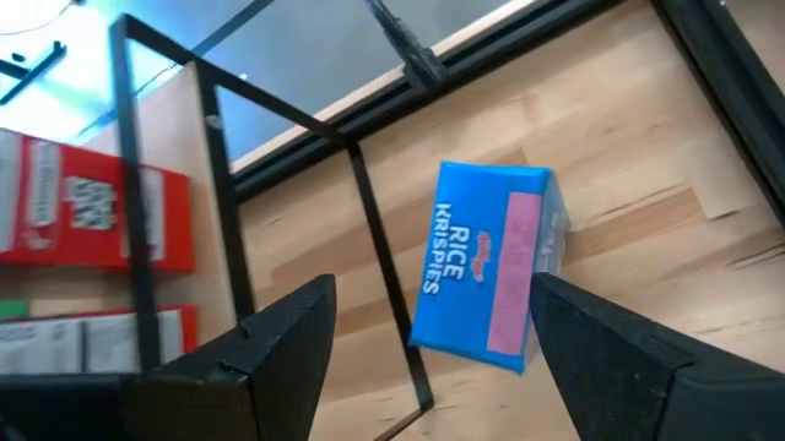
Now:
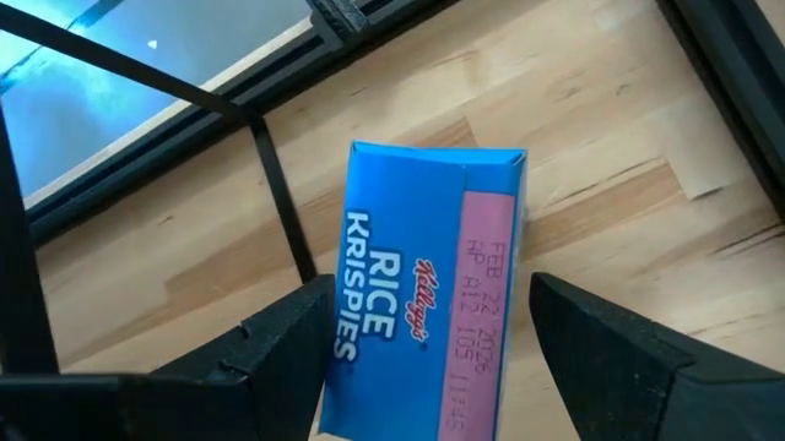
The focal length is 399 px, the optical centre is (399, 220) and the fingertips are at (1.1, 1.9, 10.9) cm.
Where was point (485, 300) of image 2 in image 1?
[521, 258]
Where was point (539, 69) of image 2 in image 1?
[583, 111]
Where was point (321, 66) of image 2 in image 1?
[409, 105]
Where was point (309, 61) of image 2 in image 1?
[400, 101]
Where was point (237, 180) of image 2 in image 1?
[333, 193]
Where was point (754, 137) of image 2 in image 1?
[763, 170]
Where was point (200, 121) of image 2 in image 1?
[310, 145]
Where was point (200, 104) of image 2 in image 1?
[314, 131]
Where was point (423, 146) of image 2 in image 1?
[488, 164]
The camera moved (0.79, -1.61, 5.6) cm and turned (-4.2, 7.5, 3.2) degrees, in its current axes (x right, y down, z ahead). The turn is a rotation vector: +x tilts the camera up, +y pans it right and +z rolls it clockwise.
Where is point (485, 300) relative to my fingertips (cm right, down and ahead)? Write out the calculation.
Same point in image 1: (521, 258)
Lens distortion: small
Without the rotation = (521, 258) rotated by (4.2, -7.5, -3.2) degrees = (466, 223)
Disparity in y = 223 − 300 = -77 px
Pixels from centre = 223 − 220 = 3 px
Depth = (focal length × move down − pixels from centre × move ahead) ÷ disparity = (399 × (-1.61) − 3 × 5.6) ÷ (-77) = (-642.39 − 16.8) ÷ (-77) = -659.19 ÷ (-77) = 8.6 cm
Right of the camera = (x − centre x) × depth ÷ focal length = (485 − 399) × 8.6 ÷ 399 = 1.9 cm
Down from the camera = (y − centre y) × depth ÷ focal length = (300 − 220) × 8.6 ÷ 399 = 1.7 cm
From the fingertips = (right, down, depth) − fingertips = (1.9, 1.7, 8.6) − (1.1, 1.9, 10.9) = (0.8, -0.2, -2.3) cm
Between the fingers? yes
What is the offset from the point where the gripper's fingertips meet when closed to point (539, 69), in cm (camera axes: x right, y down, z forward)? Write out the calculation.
Same point in image 1: (583, 111)
Lens distortion: small
Without the rotation = (583, 111) rotated by (4.2, -7.5, -3.2) degrees = (520, 77)
Disparity in x = 520 − 539 = -19 px
Pixels from centre = 520 − 399 = 121 px
Depth = (focal length × move right − pixels from centre × move ahead) ÷ disparity = (399 × 0.79 − 121 × 5.6) ÷ (-19) = (315.21 − 677.6) ÷ (-19) = -362.39 ÷ (-19) = 19.1 cm
Right of the camera = (x − centre x) × depth ÷ focal length = (539 − 399) × 19.1 ÷ 399 = 6.7 cm
Down from the camera = (y − centre y) × depth ÷ focal length = (69 − 220) × 19.1 ÷ 399 = -7.2 cm
From the fingertips = (right, down, depth) − fingertips = (6.7, -7.2, 19.1) − (1.1, 1.9, 10.9) = (5.6, -9.1, 8.2) cm
Between the fingers? no
